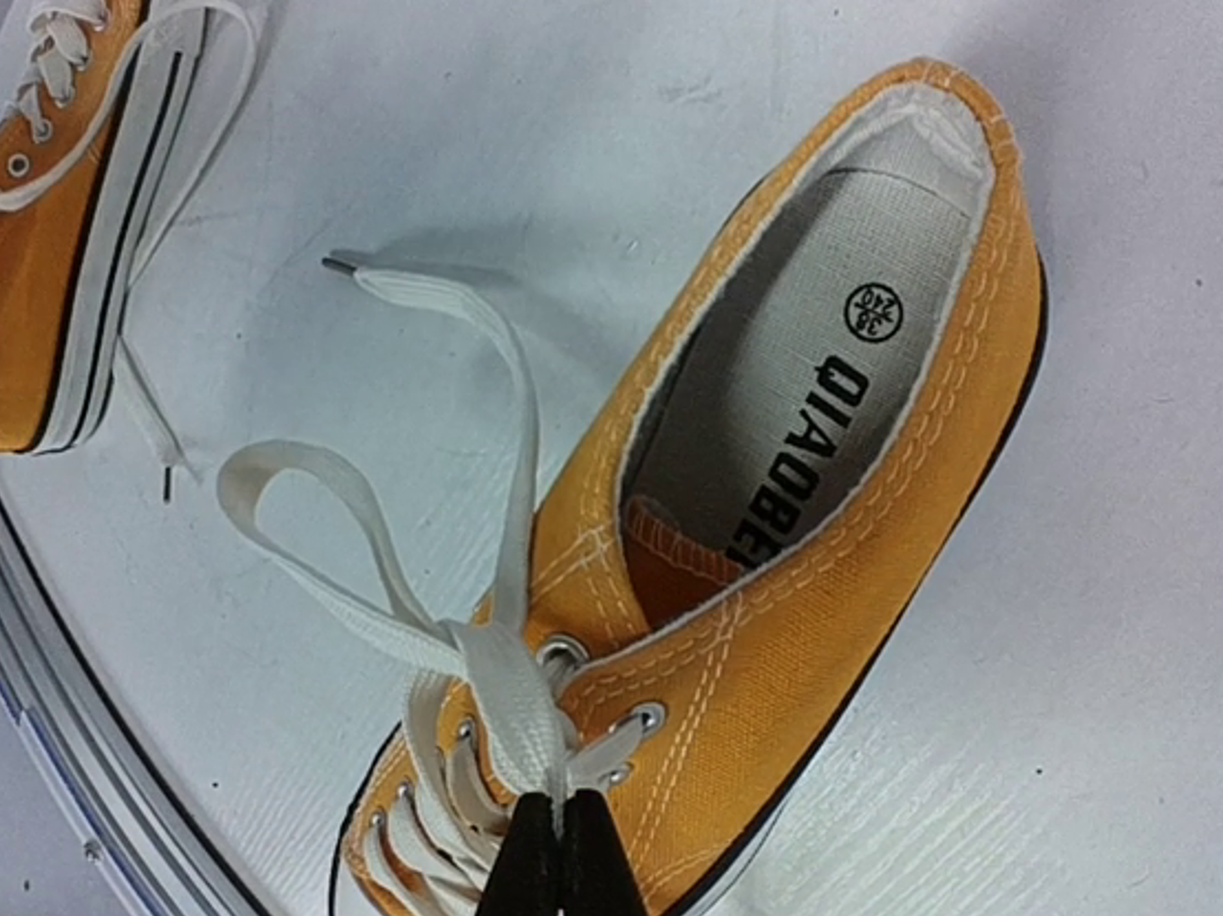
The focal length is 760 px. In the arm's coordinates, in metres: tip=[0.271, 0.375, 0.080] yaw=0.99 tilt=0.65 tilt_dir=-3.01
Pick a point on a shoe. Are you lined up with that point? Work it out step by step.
Shoe: at (43, 217)
Going straight down, the gripper lands at: (639, 758)
Offset right in the image ~ -0.240 m
Offset up in the image ~ 0.137 m
Image right, in the arm's axes = (cos(yaw), sin(yaw)) = (cos(0.99), sin(0.99)) = (0.549, 0.836)
Image up, in the arm's axes = (-sin(yaw), cos(yaw)) = (-0.836, 0.549)
Move = offset right * image right + offset up * image up = -0.240 * (0.549, 0.836) + 0.137 * (-0.836, 0.549) = (-0.246, -0.125) m
Goal = tip + move = (0.271, 0.375) + (-0.246, -0.125) = (0.025, 0.250) m
Distance to move = sqrt((-0.246)**2 + (-0.125)**2) = 0.276 m
Lined up (within 0.02 m)? 0.276 >= 0.02, so no
